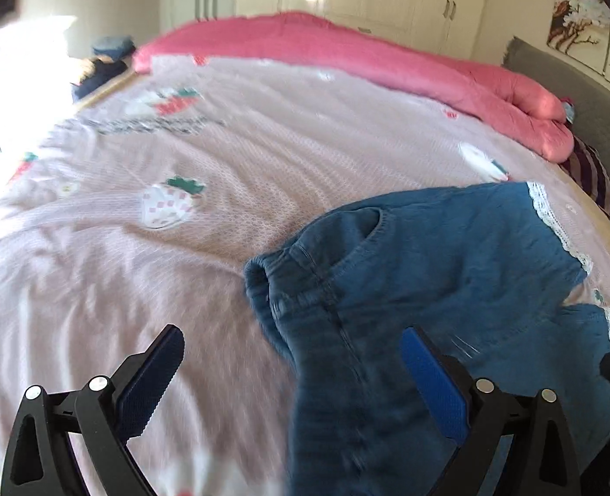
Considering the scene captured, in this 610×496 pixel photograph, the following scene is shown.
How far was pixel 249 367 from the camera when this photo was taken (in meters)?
0.14

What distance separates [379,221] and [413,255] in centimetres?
3.9

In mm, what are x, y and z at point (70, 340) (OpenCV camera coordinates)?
(-158, 62, 122)

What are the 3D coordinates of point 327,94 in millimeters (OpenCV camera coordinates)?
(45, -283, 436)

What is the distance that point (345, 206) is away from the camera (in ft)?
0.81

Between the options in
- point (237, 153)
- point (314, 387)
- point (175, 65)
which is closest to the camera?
point (314, 387)

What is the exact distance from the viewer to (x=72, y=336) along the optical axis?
12.4 centimetres

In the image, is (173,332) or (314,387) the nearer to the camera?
(173,332)

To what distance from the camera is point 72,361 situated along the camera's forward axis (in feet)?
0.37

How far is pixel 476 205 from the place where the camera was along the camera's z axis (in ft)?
0.91

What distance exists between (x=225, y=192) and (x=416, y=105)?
18.83 inches

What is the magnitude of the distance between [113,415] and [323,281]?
0.484 ft

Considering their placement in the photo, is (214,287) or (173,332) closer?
(173,332)

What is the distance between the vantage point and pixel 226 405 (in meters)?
0.13

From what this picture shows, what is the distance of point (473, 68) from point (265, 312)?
49.63 inches

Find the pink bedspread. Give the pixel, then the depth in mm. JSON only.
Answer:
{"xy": [160, 261], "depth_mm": 179}

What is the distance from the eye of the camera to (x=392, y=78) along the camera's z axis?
531mm

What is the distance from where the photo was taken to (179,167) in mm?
253
